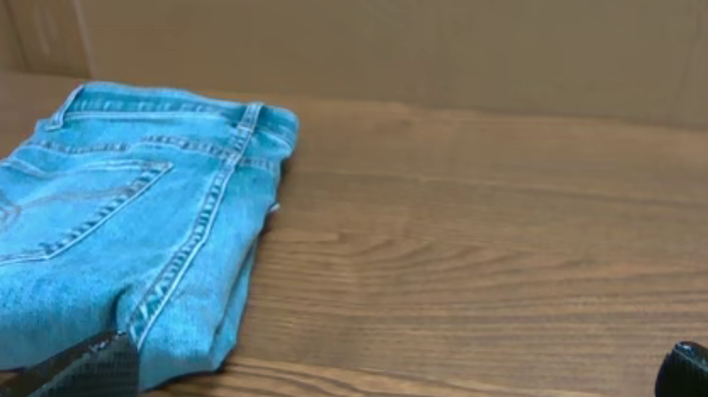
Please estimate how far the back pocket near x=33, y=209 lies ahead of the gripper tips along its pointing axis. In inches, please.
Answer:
8.4 in.
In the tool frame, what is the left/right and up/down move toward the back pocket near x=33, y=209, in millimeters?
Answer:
Left: 221 mm, then down: 95 mm.
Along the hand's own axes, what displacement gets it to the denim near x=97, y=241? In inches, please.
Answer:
Left: 6.7 in, then down: 4.0 in, then forward: 7.4 in.
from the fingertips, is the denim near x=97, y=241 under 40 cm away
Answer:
Yep.
